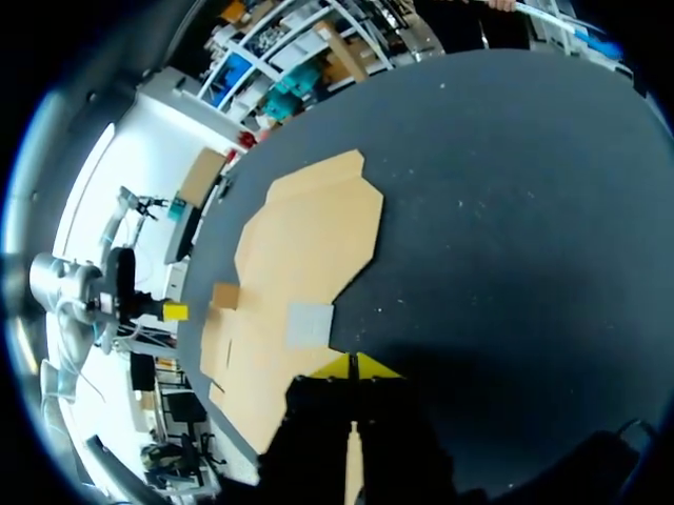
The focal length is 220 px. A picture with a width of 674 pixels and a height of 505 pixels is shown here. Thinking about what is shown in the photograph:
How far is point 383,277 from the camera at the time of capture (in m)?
0.171

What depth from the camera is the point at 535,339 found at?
9.5 centimetres

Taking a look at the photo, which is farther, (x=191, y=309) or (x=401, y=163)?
(x=191, y=309)

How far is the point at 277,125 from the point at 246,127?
2.481 ft

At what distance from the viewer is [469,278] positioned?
13.2cm

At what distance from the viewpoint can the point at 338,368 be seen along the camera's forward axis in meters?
0.087

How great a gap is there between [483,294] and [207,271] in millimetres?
531

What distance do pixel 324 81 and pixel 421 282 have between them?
2.754 metres

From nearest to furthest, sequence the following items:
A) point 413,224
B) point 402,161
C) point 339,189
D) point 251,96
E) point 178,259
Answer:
point 413,224 → point 402,161 → point 339,189 → point 178,259 → point 251,96

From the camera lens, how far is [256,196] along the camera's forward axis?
38.1 cm

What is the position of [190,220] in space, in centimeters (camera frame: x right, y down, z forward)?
(-96.4, -29.6, 102.1)

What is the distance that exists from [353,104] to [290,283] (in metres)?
0.305

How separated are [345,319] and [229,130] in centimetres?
371.0

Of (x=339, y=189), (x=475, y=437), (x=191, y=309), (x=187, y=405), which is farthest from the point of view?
(x=187, y=405)

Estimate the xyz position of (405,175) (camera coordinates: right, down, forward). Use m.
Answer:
(0.049, -0.088, 0.187)

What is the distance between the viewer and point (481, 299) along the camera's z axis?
124 mm

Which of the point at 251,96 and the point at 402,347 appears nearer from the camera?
the point at 402,347

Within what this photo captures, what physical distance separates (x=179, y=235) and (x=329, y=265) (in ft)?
4.728

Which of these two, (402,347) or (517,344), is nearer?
(517,344)

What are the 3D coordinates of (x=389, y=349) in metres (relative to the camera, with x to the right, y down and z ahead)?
(0.026, 0.058, 0.151)

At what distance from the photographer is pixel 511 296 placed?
112mm

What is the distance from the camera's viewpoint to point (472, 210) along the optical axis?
14.2 cm

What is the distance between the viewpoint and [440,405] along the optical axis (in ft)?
0.383
